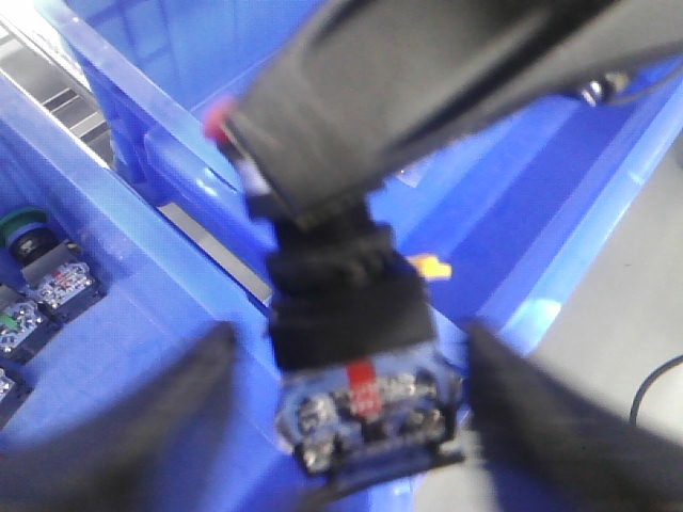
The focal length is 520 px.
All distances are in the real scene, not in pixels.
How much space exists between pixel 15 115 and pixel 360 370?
236mm

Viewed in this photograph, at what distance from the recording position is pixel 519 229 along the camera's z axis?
451mm

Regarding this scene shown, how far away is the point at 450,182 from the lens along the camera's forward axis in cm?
46.9

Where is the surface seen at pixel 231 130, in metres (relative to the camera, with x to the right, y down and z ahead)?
(-0.021, -0.019, 0.097)

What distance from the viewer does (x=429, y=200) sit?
0.458 meters

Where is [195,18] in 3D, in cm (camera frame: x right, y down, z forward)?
(-11.0, -16.0, 39.4)

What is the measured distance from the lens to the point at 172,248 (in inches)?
9.28

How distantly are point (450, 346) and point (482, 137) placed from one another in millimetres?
318

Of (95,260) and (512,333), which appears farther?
(95,260)

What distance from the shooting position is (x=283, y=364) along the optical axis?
109 mm

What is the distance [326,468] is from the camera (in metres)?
0.114

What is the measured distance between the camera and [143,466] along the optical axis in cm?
7.4

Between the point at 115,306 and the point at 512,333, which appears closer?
the point at 512,333

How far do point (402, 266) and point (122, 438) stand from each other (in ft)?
0.197

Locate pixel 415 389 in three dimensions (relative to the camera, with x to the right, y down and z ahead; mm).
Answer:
(16, 34, 113)

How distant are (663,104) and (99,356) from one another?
392mm

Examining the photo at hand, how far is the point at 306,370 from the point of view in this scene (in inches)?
4.26

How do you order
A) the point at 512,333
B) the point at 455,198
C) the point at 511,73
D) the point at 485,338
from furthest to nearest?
1. the point at 455,198
2. the point at 512,333
3. the point at 485,338
4. the point at 511,73

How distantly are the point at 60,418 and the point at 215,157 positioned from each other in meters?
0.211

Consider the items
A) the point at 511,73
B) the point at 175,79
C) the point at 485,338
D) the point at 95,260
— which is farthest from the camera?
the point at 175,79

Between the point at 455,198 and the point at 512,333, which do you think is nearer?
the point at 512,333

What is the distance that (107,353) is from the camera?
0.359 m

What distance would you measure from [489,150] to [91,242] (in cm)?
34.6
